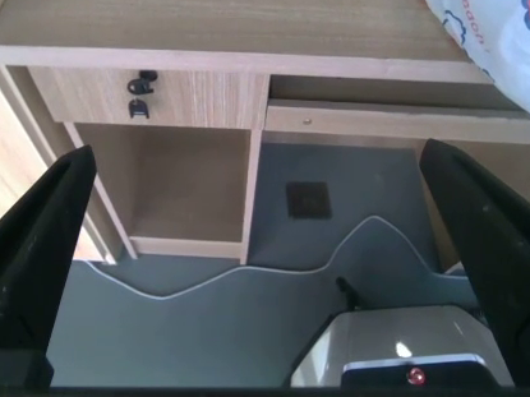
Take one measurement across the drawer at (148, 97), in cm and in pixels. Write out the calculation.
Actual span ~ 26.8 cm
Edges: (41, 93), (266, 102)
Apparent span = sqrt((266 - 41)**2 + (102 - 93)**2) = 225 px
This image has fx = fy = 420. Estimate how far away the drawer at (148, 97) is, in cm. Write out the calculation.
Depth = focal length * actual span / apparent span = 420 * 26.8 / 225 = 50.0 cm
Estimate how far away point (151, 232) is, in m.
0.911
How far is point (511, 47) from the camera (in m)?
0.353
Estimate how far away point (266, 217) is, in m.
1.047
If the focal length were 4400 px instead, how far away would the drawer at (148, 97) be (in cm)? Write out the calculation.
Depth = focal length * actual span / apparent span = 4400 * 26.8 / 225 = 524.1 cm
